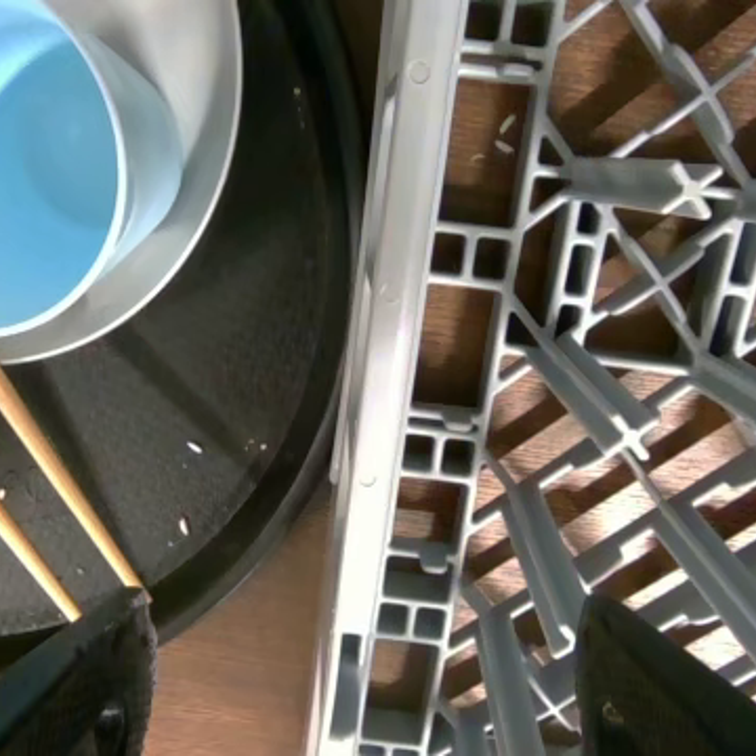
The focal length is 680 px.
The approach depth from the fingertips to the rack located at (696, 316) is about 14cm.
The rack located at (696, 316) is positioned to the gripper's right.
